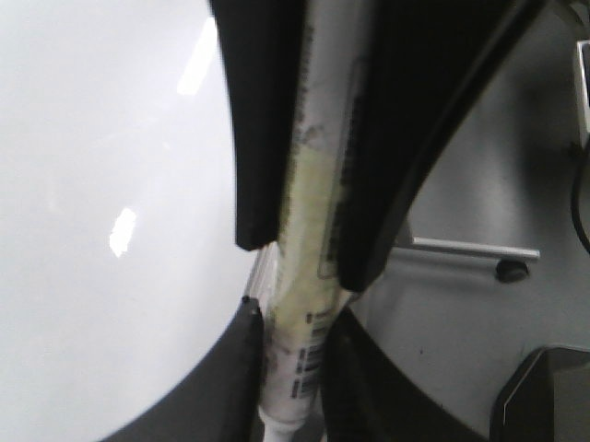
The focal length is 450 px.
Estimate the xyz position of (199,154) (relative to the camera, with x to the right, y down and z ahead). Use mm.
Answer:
(-64, -32, 302)

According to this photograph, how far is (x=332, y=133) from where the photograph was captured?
76 millimetres

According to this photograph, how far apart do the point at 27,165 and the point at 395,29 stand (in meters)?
0.238

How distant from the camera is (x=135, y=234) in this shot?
26.4 centimetres

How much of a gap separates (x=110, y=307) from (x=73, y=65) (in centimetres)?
14.5

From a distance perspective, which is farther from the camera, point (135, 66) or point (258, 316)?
point (135, 66)

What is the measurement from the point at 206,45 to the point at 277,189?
274 mm

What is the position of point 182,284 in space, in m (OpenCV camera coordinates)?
(-0.067, 0.049, 0.270)

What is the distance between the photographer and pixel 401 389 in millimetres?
75

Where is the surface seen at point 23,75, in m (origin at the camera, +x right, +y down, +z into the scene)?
(-0.153, -0.072, 0.258)

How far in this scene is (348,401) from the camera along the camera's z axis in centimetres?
7.8

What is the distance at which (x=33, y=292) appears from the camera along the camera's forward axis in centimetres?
23.0

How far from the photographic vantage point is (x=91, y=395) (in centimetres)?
23.0

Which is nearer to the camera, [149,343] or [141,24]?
[149,343]

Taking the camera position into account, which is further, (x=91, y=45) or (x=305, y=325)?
(x=91, y=45)

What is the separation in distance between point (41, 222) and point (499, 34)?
24.3 centimetres

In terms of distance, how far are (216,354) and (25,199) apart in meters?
0.203

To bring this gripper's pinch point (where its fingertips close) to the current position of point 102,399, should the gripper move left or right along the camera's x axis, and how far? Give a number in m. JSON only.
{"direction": "left", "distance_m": 0.097}

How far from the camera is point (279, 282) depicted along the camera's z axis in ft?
0.298

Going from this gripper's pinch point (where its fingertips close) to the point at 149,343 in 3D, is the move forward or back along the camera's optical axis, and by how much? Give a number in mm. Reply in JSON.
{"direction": "forward", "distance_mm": 135}

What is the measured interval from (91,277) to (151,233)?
0.040 metres

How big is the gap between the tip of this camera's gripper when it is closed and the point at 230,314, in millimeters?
173

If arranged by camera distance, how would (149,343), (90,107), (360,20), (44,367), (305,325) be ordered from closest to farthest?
1. (360,20)
2. (305,325)
3. (44,367)
4. (149,343)
5. (90,107)

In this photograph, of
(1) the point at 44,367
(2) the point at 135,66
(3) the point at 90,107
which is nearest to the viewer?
(1) the point at 44,367

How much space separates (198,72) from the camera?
0.320 meters

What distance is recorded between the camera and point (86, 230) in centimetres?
25.1

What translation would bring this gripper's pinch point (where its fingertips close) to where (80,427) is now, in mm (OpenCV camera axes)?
(-105, 77, 108)
